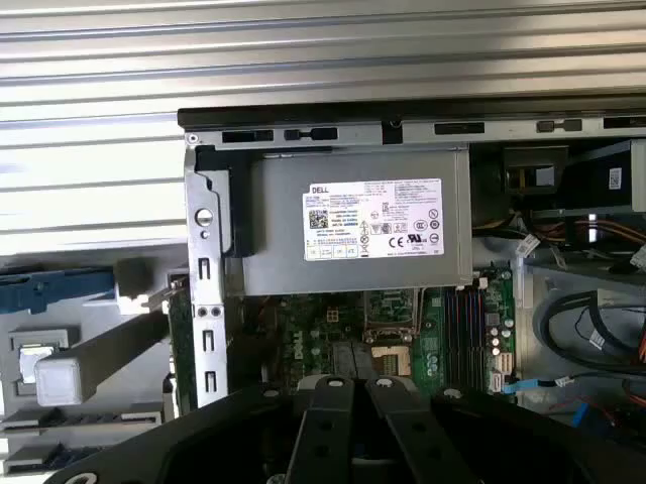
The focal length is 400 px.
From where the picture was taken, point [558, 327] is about 38.6 cm away.
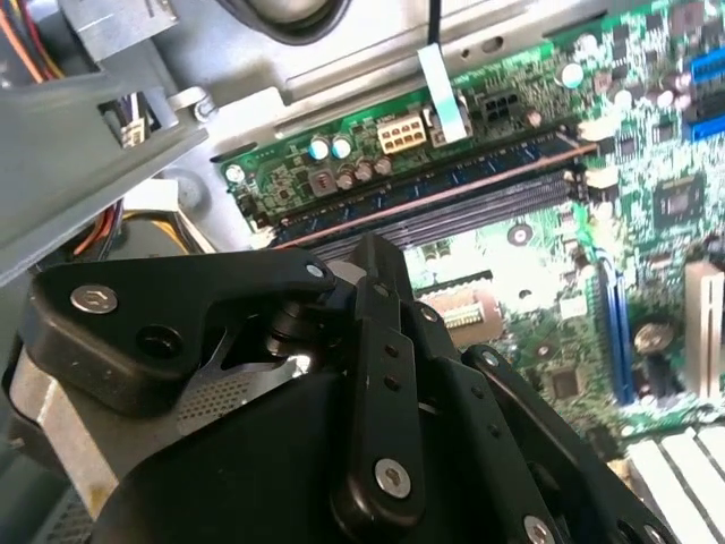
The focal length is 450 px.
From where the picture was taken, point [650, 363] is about 25.0 cm away.
